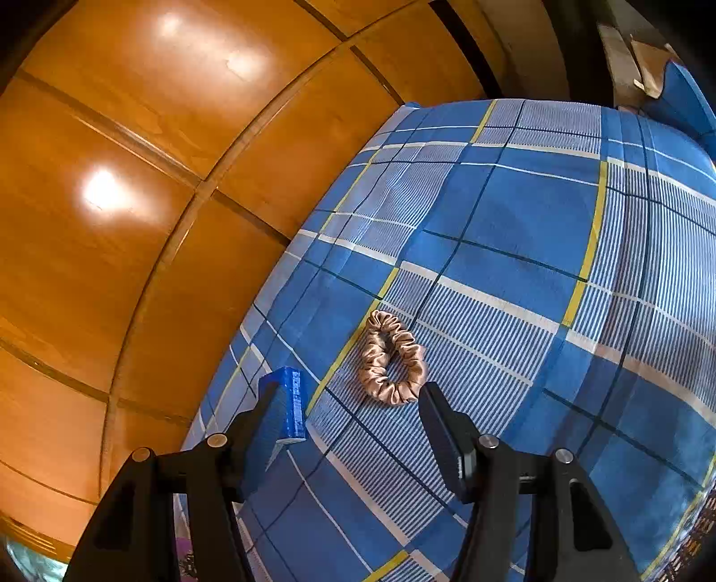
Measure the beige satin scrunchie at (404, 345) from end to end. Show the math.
Real size ~ 6.1 cm
Endpoints: (386, 404), (401, 323)
Size in the image = sqrt((401 - 386)**2 + (404 - 323)**2) = 82 px
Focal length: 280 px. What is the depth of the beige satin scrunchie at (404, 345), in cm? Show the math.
Depth = focal length * real size / size in the image = 280 * 6.1 / 82 = 20.8 cm
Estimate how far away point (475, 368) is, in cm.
16.9
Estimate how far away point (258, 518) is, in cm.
22.8
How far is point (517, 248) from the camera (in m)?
0.179
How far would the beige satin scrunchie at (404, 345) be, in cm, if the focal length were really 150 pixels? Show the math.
Depth = focal length * real size / size in the image = 150 * 6.1 / 82 = 11.2 cm
